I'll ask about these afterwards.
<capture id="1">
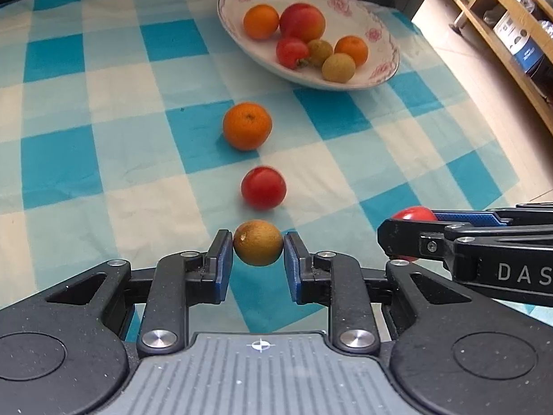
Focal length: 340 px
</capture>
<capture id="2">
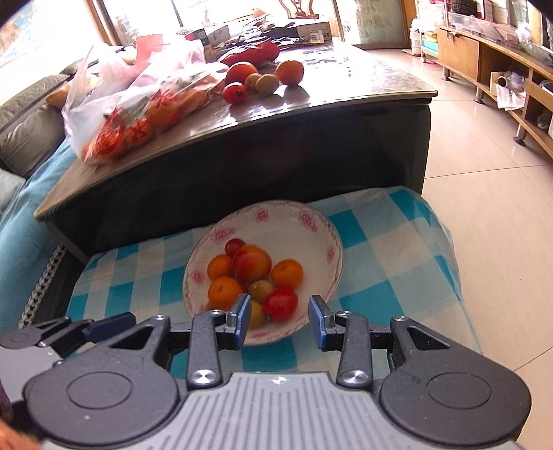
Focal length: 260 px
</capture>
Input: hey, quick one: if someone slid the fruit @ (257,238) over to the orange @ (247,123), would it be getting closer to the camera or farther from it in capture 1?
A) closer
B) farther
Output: B
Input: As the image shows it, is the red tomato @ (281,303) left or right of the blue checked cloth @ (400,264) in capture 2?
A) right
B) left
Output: B
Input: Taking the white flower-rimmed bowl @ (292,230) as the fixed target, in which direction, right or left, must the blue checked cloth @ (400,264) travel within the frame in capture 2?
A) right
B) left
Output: B
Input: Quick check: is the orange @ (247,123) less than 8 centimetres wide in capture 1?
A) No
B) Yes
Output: B
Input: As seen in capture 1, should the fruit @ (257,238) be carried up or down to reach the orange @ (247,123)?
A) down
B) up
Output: B
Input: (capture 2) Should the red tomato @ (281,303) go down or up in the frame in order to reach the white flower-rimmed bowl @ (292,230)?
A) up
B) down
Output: A
